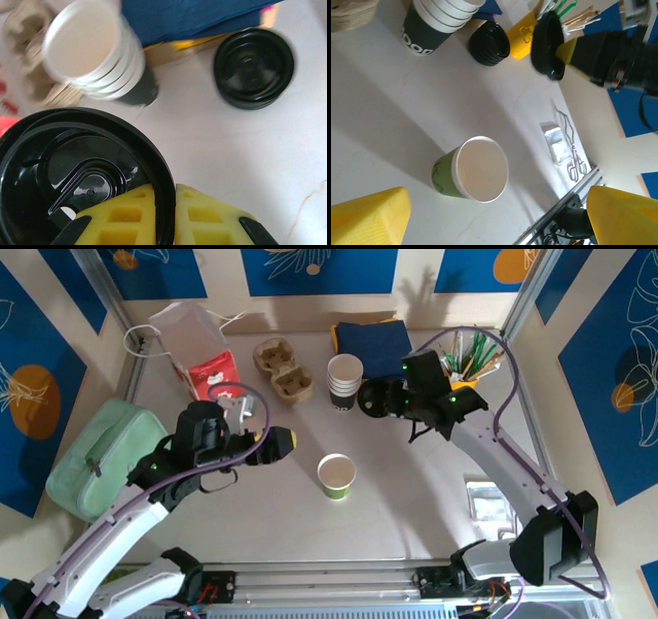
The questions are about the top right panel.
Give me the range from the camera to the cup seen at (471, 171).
About 13.5 inches
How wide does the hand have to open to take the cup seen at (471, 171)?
About 4.3 inches
